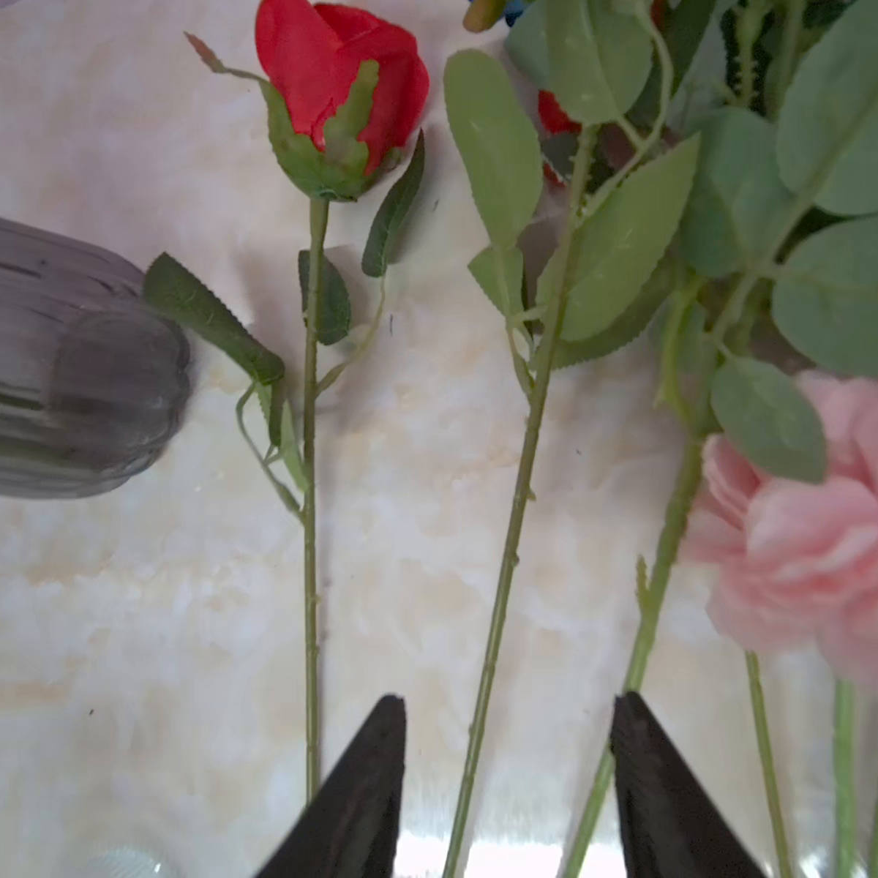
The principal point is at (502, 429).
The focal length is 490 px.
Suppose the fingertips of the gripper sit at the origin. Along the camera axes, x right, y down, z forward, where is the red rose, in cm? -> (-5.4, -16.3, 7.0)
